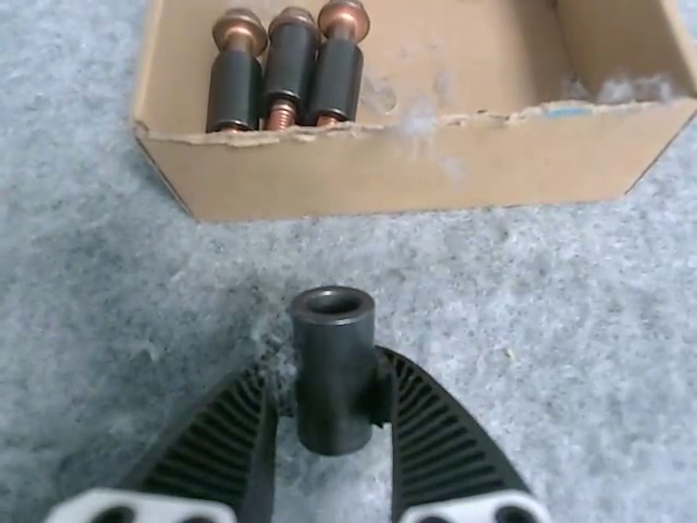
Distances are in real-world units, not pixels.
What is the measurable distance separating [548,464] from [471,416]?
0.193 ft

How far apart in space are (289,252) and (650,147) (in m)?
0.119

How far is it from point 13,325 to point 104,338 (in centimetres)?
3.2

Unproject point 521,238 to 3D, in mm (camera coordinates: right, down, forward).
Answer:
(56, -8, 172)

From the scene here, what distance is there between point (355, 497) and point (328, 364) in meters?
0.055

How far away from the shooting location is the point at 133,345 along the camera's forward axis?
6.18 inches

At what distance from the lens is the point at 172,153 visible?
0.135 meters

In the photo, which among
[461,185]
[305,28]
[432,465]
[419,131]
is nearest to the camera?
[432,465]

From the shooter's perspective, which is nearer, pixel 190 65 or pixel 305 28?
pixel 190 65

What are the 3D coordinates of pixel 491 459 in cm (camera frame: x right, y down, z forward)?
(2.3, 3.4, 8.6)

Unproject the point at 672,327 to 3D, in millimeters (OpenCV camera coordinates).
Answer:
(99, 21, 157)

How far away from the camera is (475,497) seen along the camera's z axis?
0.077m

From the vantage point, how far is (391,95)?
8.07 inches

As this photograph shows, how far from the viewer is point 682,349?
15.3 centimetres

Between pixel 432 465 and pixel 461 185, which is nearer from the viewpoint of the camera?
pixel 432 465

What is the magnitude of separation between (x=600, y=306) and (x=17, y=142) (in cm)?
22.8

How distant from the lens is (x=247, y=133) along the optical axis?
0.133 metres

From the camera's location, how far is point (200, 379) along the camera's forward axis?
15.2 cm

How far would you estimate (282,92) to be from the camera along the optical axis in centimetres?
18.1

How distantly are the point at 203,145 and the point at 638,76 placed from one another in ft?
0.454

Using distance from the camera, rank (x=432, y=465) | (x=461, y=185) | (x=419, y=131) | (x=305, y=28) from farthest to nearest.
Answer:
(x=305, y=28), (x=461, y=185), (x=419, y=131), (x=432, y=465)

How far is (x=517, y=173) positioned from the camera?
158mm

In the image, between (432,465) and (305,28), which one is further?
(305,28)
